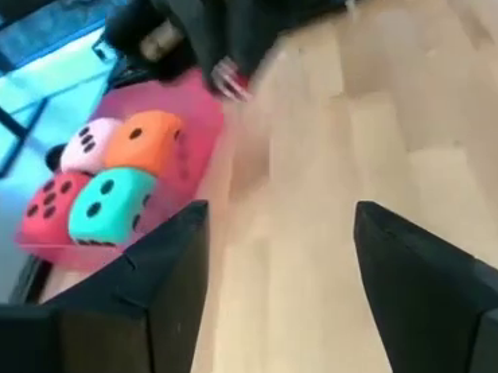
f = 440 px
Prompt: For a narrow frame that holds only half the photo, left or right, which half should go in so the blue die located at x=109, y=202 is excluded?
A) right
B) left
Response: A

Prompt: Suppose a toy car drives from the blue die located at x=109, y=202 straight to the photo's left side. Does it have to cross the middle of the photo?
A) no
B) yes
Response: A

